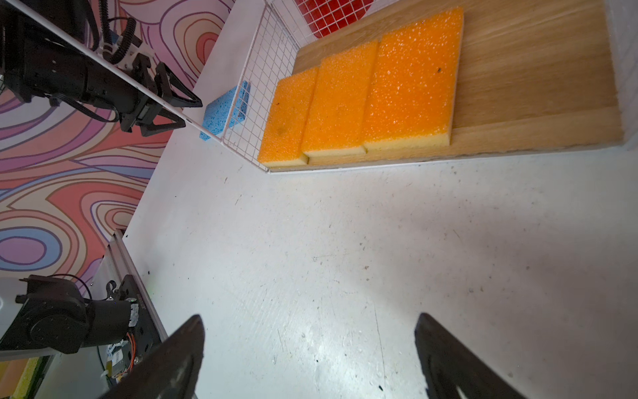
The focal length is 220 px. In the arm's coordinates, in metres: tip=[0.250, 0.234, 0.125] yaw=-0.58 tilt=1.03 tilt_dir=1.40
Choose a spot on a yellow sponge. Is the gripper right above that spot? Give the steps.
Yellow sponge: pixel (280, 153)
Spot straight below the gripper: (382, 318)
Gap right in the image ≈ -0.085 m
Gap up in the image ≈ 0.163 m
Image right, in the arm's axes = (cos(yaw), sin(yaw)) = (cos(-0.58), sin(-0.58)) = (0.836, -0.548)
Image up, in the arm's axes = (-sin(yaw), cos(yaw)) = (0.548, 0.836)
Move = gap right × image right + gap up × image up = -0.085 × (0.836, -0.548) + 0.163 × (0.548, 0.836) = (0.018, 0.183) m
New position = tip + move = (0.250, 0.234) + (0.018, 0.183) = (0.268, 0.417) m
Length of the move = √(0.018² + 0.183²) = 0.184 m
Lined up (within 0.02 m)? 0.184 ≥ 0.02, so no
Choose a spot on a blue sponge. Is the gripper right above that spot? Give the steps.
Blue sponge: pixel (218, 110)
Spot straight below the gripper: (382, 318)
Gap right in the image ≈ -0.260 m
Gap up in the image ≈ 0.337 m
Image right, in the arm's axes = (cos(yaw), sin(yaw)) = (cos(-0.58), sin(-0.58)) = (0.836, -0.548)
Image up, in the arm's axes = (-sin(yaw), cos(yaw)) = (0.548, 0.836)
Move = gap right × image right + gap up × image up = -0.260 × (0.836, -0.548) + 0.337 × (0.548, 0.836) = (-0.033, 0.424) m
New position = tip + move = (0.250, 0.234) + (-0.033, 0.424) = (0.217, 0.658) m
Length of the move = √((-0.033)² + 0.424²) = 0.425 m
Lined up (within 0.02 m)? 0.425 ≥ 0.02, so no
